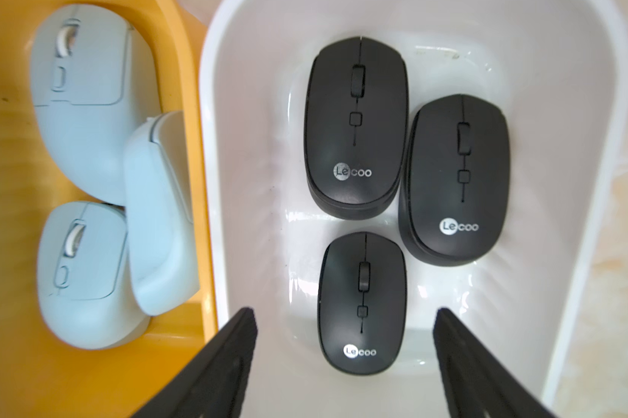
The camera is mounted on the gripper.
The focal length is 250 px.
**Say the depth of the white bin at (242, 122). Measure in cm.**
12.3cm

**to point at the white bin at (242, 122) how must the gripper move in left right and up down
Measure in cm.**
left 5.1cm, up 5.7cm

